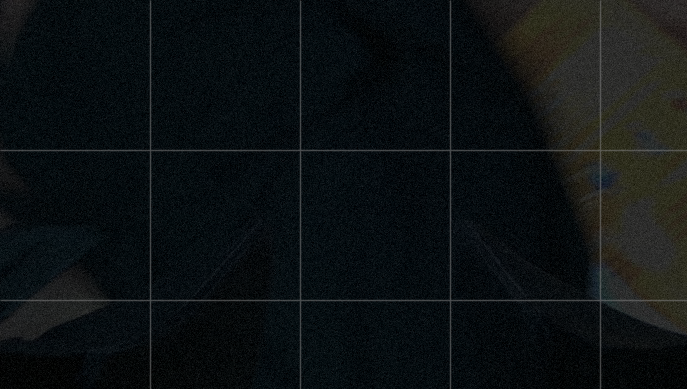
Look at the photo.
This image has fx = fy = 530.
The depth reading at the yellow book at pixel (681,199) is 28.4 cm.
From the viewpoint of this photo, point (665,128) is 28.8 cm away.
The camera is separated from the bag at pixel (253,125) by 36.5 cm.
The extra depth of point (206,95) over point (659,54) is 8.3 cm.
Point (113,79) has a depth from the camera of 38.7 cm.
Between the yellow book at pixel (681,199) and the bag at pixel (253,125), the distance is 26.8 cm.
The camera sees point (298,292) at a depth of 34.9 cm.
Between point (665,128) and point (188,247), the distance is 32.2 cm.
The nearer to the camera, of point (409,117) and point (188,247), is point (409,117).
